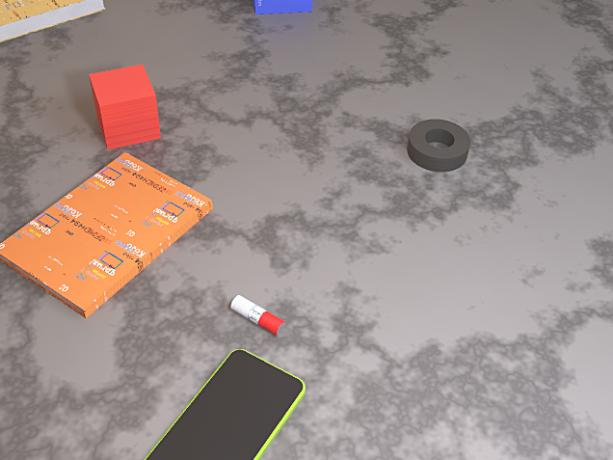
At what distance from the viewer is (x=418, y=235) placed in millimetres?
795

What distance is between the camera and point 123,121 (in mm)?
848

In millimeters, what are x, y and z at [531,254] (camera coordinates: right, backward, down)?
(216, -783, 23)

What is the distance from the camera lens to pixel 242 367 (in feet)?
2.204

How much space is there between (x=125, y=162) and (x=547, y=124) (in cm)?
47.0

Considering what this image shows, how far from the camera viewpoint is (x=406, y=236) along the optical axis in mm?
793

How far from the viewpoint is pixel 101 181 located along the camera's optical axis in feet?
2.672

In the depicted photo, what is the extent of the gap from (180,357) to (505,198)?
0.372m

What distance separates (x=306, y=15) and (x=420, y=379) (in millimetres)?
565

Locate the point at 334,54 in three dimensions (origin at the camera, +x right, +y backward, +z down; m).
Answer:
(0.035, -1.004, -0.217)

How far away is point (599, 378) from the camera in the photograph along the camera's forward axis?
2.254 ft

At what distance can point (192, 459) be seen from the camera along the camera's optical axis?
24.15 inches

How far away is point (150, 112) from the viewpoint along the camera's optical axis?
853 millimetres

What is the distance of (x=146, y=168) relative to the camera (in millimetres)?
831

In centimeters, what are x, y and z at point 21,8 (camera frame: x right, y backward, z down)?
(-35.5, -101.2, -27.7)

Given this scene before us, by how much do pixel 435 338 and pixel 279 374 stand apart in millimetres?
142
